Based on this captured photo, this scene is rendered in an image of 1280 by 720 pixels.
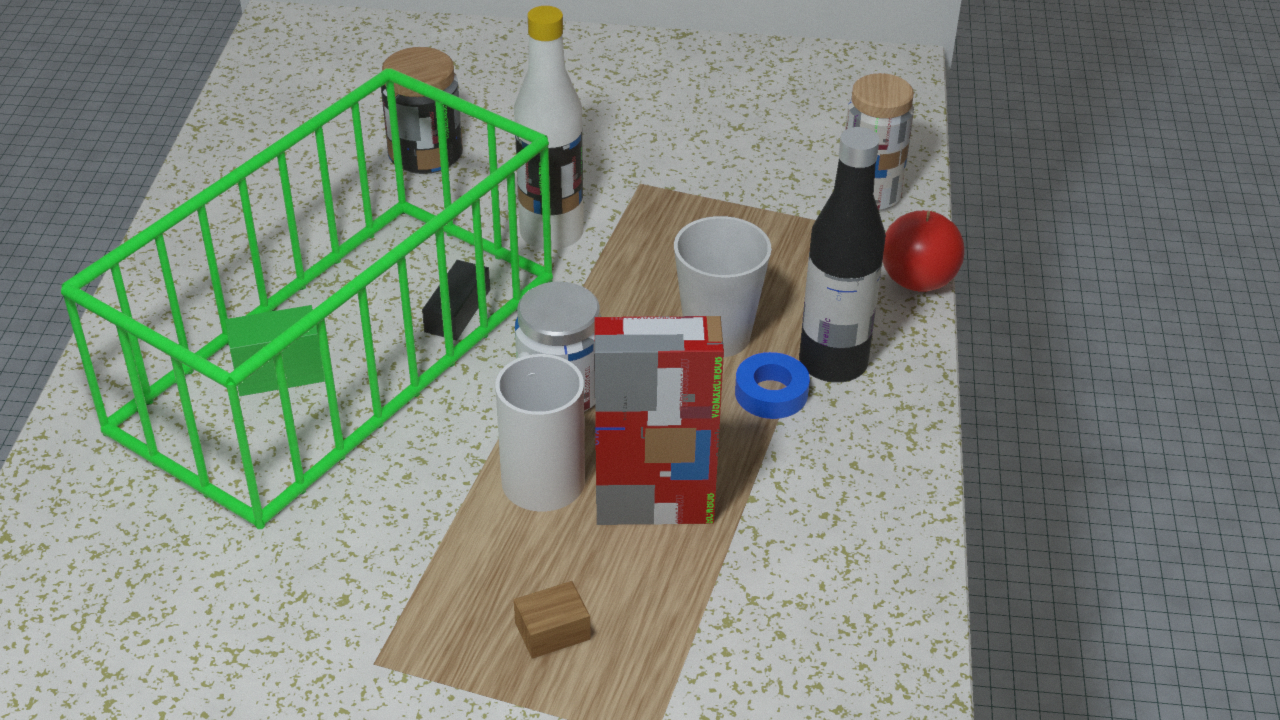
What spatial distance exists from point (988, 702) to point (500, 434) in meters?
1.17

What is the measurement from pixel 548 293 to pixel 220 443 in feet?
0.96

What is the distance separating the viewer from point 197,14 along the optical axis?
349.4cm

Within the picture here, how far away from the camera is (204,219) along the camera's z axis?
138.8 cm

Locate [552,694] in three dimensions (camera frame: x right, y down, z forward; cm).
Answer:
(-6.2, 23.7, 121.2)

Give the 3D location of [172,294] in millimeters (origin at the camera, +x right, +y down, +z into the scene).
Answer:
(-381, -53, 1393)

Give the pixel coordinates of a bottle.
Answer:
(561, 124)

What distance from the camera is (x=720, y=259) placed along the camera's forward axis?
147.9 cm

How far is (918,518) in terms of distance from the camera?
1.34 metres

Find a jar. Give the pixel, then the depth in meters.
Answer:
(422, 110), 1.610 meters

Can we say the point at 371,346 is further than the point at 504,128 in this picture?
No

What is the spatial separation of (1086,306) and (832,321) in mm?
1555

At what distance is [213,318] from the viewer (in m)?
1.51

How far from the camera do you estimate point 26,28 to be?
3.45 metres

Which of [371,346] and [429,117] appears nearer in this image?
[371,346]

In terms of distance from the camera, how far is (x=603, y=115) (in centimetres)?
174.3

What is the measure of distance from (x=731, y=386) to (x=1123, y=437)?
135.1 centimetres

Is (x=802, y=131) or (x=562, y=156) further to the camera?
(x=802, y=131)

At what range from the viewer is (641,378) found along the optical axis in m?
1.23
